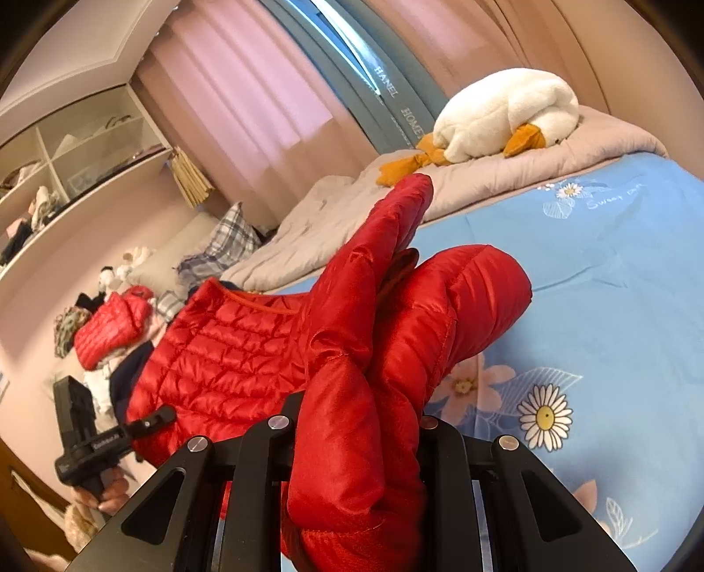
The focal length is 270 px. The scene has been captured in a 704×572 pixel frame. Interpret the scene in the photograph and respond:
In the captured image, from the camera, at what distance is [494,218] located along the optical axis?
47.8 cm

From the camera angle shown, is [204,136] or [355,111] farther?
[204,136]

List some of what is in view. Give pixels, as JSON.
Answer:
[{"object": "jacket", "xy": [229, 347]}]

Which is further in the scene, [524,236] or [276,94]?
[276,94]

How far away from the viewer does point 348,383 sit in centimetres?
6.8

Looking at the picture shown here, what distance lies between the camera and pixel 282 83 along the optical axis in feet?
3.447

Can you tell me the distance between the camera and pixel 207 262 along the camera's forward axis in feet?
3.621

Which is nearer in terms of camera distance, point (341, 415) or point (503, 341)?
point (341, 415)

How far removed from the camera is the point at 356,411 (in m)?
0.063

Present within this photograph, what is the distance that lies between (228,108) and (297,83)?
462 millimetres

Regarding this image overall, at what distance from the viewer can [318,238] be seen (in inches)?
34.17

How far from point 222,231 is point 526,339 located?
1.387m

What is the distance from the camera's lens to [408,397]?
3.11 inches

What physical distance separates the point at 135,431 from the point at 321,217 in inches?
41.17

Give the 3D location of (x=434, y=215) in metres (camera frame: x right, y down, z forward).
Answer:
(0.201, -0.211, 0.612)

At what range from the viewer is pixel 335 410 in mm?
63

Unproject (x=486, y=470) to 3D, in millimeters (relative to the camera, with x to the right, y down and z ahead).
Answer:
(40, 50, 62)

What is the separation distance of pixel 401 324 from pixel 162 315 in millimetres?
1120
